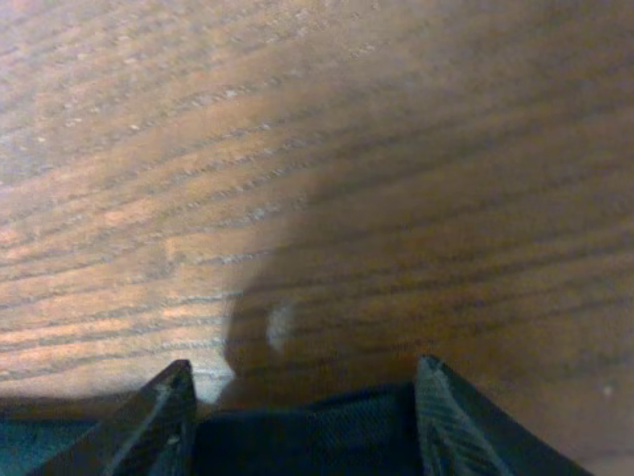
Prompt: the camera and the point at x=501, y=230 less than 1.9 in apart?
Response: no

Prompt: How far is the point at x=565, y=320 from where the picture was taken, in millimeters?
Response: Close to 94 mm.

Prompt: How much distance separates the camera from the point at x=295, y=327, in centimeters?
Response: I'd say 10.7 cm.

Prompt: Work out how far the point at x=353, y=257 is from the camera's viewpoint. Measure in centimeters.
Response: Approximately 10.4 cm.

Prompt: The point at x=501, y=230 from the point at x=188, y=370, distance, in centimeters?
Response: About 7.5 cm apart.

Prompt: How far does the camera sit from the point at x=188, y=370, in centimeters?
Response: The camera is 9.0 cm from the point at x=188, y=370.

